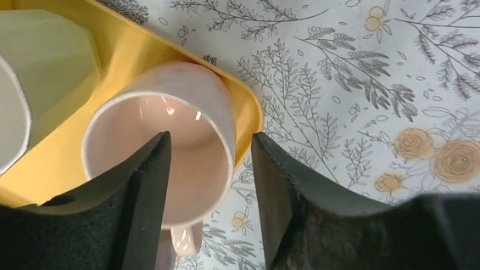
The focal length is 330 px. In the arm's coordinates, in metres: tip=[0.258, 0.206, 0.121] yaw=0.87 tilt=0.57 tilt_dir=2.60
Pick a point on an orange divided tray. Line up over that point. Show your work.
Orange divided tray: at (48, 171)
Spot straight below the gripper: (219, 106)
Error right in the image ≈ -0.161 m
Error up in the image ≈ -0.093 m
Image right, in the arm's axes = (cos(yaw), sin(yaw)) = (cos(0.87), sin(0.87)) = (0.645, 0.764)
Image up, in the arm's axes = (-sin(yaw), cos(yaw)) = (-0.764, 0.645)
Move = error right * image right + error up * image up = -0.161 * (0.645, 0.764) + (-0.093) * (-0.764, 0.645) = (-0.033, -0.183) m
New position = tip + move = (0.258, 0.206) + (-0.033, -0.183) = (0.225, 0.023) m
Length of the move = sqrt((-0.033)^2 + (-0.183)^2) = 0.186 m
Lined up to begin with (within 0.02 m)? 0.186 >= 0.02, so no
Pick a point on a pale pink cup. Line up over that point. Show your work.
Pale pink cup: at (180, 98)
Spot straight below the gripper: (219, 106)
Error right in the image ≈ -0.019 m
Error up in the image ≈ 0.009 m
Image right, in the arm's axes = (cos(yaw), sin(yaw)) = (cos(0.87), sin(0.87)) = (0.645, 0.764)
Image up, in the arm's axes = (-sin(yaw), cos(yaw)) = (-0.764, 0.645)
Move = error right * image right + error up * image up = -0.019 * (0.645, 0.764) + 0.009 * (-0.764, 0.645) = (-0.019, -0.009) m
New position = tip + move = (0.258, 0.206) + (-0.019, -0.009) = (0.239, 0.197) m
Length of the move = sqrt((-0.019)^2 + (-0.009)^2) = 0.021 m
Lined up to begin with (within 0.02 m)? 0.021 >= 0.02, so no
